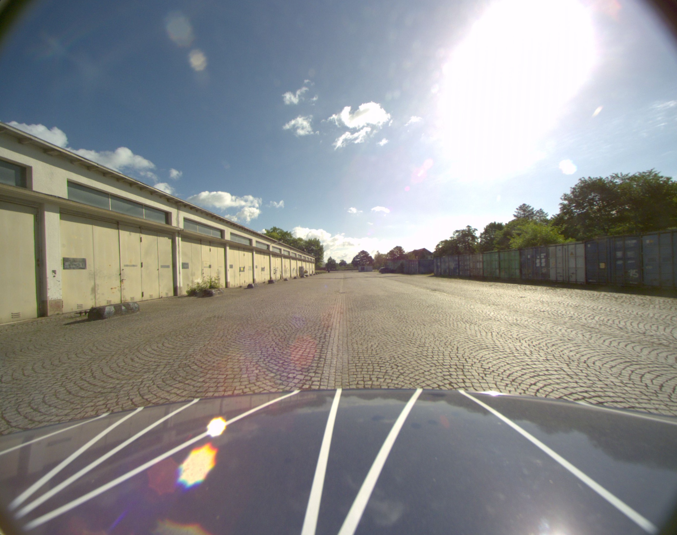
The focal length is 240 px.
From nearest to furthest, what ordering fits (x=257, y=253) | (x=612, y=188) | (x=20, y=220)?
(x=20, y=220)
(x=257, y=253)
(x=612, y=188)

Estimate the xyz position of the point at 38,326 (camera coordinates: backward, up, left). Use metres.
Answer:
(-7.21, -1.70, 9.13)

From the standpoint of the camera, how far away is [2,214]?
271 inches

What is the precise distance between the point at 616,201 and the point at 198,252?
47.0 metres

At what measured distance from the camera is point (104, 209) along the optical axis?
9.86 m

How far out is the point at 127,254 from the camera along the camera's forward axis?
10797mm

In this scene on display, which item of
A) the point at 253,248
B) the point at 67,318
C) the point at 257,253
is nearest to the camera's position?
the point at 67,318

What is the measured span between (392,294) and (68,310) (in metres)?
14.5

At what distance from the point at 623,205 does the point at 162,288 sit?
4691cm

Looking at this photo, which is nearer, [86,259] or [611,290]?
[86,259]

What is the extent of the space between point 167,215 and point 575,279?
24358 mm

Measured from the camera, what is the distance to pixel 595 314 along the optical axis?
7584 mm

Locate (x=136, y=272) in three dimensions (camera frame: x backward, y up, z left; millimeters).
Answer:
(-11226, -116, 9621)

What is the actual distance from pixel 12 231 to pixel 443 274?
35.4 meters

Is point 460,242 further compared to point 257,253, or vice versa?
point 460,242

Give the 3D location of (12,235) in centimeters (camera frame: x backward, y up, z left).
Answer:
(-708, 103, 975)

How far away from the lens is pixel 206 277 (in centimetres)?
1687

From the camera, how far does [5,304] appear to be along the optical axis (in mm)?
6889

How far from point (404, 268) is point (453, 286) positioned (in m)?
36.1

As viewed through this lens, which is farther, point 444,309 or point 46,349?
point 444,309

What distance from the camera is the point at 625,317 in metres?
6.98

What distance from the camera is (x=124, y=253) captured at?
35.0 feet

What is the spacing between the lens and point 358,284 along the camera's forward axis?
24801 mm
